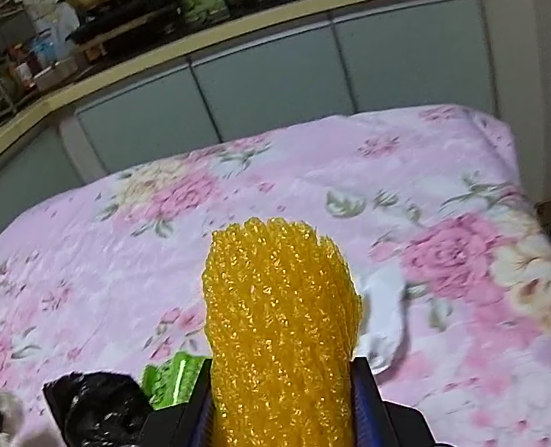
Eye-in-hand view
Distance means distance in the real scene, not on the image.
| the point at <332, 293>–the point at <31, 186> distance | 110.4cm |
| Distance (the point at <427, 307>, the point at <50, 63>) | 159.4cm |
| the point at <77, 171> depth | 123.7cm |
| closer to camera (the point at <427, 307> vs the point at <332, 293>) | the point at <332, 293> |
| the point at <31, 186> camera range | 101.8cm |
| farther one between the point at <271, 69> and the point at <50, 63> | the point at <50, 63> |
